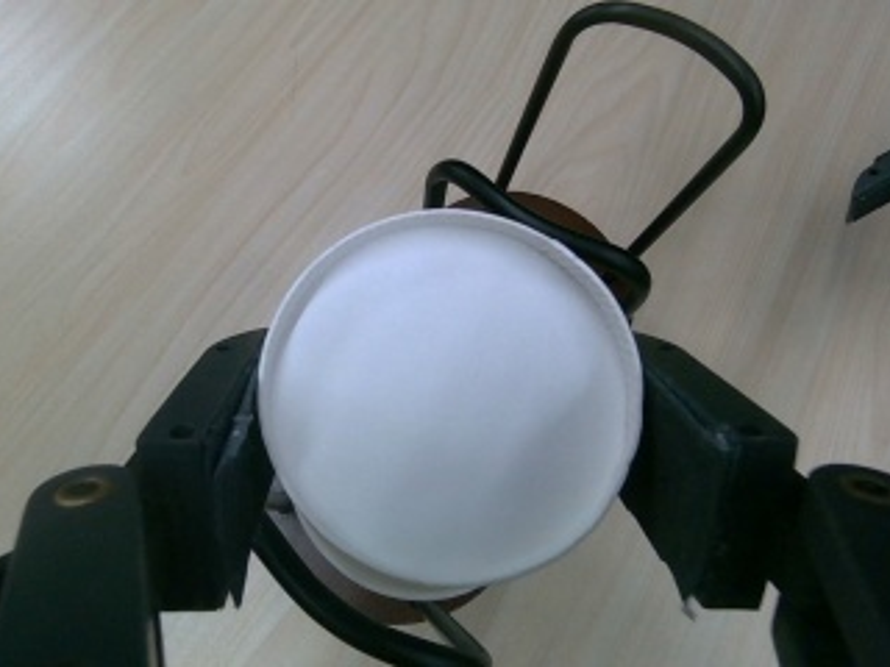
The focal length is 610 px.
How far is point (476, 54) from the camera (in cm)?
33.9
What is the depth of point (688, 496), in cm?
7.6
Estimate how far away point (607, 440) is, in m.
0.08
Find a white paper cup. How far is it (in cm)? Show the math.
Pixel: (451, 382)
Edges: (271, 457), (632, 337)
Size in pixels = √((632 − 271)² + (457 − 337)²) = 380 px
Real size ≈ 5.2 cm
Depth = focal length × real size / size in pixels = 610 × 5.2 / 380 = 8.3 cm
